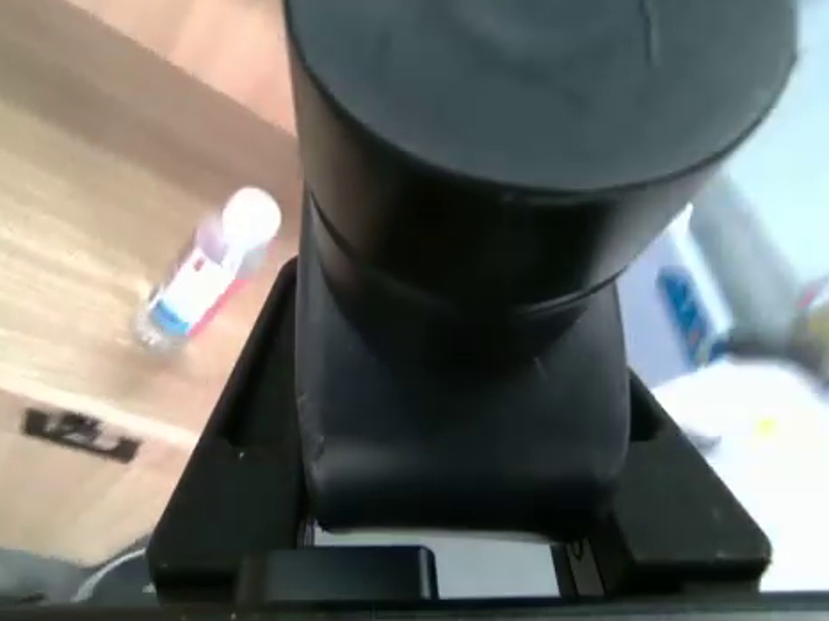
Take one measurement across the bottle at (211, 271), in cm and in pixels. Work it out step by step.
Actual span ≈ 4.5 cm
Edge pixels: (188, 252), (233, 290)
Span in pixels = √((233 - 188)² + (290 - 252)²) = 59 px
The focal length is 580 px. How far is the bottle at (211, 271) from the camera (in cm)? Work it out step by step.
Depth = focal length × actual span / span in pixels = 580 × 4.5 / 59 = 44.2 cm
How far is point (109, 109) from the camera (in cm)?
64.3
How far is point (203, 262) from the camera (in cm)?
43.1
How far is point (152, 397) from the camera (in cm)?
52.8
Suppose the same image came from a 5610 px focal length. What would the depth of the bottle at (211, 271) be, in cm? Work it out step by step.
Depth = focal length × actual span / span in pixels = 5610 × 4.5 / 59 = 427.9 cm
